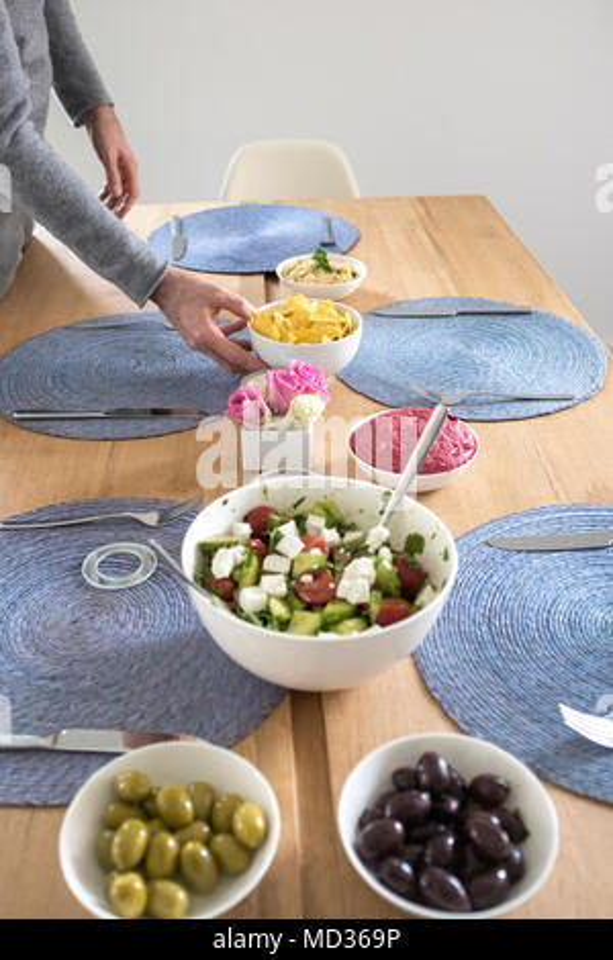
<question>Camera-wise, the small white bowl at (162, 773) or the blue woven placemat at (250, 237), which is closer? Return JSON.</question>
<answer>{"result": "small white bowl"}</answer>
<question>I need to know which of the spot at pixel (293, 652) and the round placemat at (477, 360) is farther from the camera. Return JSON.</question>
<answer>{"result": "round placemat at (477, 360)"}</answer>
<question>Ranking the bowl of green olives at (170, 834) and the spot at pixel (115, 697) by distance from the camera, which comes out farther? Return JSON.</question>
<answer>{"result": "spot at pixel (115, 697)"}</answer>
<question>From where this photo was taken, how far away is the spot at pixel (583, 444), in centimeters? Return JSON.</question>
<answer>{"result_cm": 158.5}</answer>
